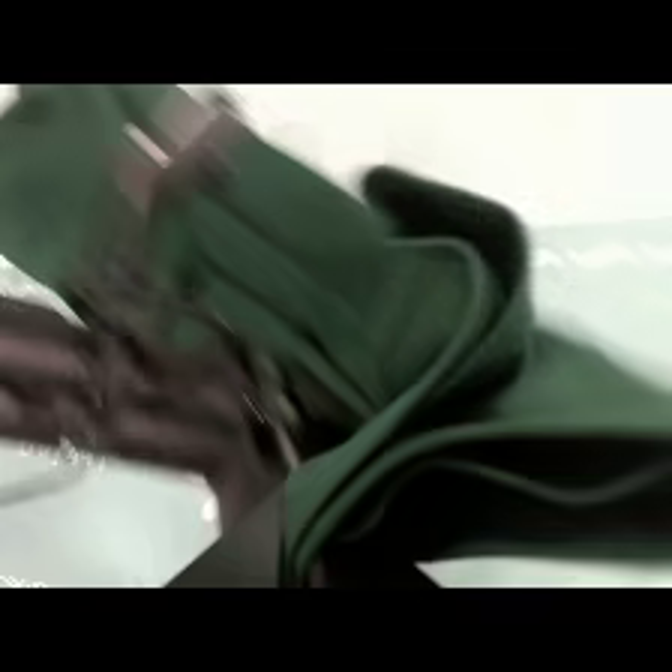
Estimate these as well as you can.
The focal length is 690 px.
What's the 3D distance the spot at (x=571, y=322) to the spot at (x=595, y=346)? The distance is about 0.018 metres.
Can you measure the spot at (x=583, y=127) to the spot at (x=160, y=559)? Close to 0.381 metres.
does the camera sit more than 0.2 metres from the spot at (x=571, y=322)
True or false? True
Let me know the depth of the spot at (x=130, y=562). About 0.501 metres.
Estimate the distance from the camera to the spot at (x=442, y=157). Estimated at 0.395 metres.
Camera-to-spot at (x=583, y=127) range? Approximately 0.362 metres.
